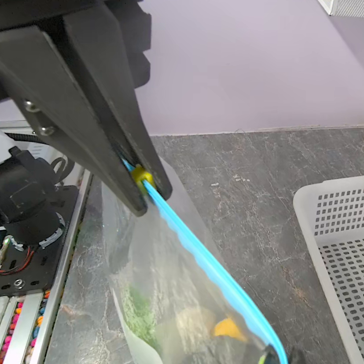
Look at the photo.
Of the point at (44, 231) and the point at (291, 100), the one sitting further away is the point at (291, 100).
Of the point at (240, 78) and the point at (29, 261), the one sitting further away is the point at (240, 78).
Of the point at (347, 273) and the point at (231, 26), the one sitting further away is the point at (231, 26).
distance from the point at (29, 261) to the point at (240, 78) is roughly 53.0 cm
